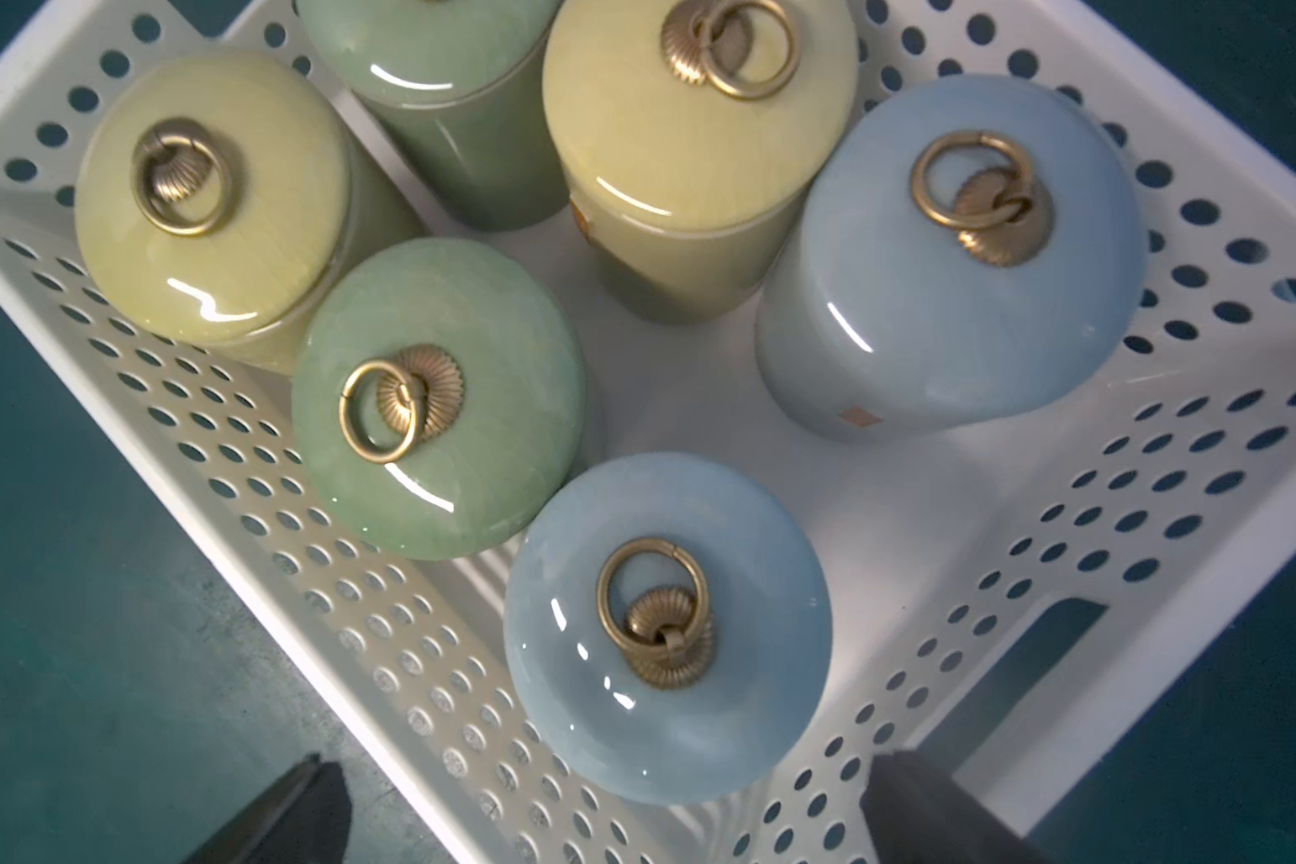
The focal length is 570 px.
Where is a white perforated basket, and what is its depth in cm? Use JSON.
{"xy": [1137, 498], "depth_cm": 17.6}
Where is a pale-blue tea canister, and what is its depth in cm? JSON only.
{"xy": [666, 586], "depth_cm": 13.0}
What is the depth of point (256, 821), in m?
0.075
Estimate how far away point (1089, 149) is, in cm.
13.0
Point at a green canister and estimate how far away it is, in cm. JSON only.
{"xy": [437, 65], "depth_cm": 15.5}
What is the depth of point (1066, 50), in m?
0.144
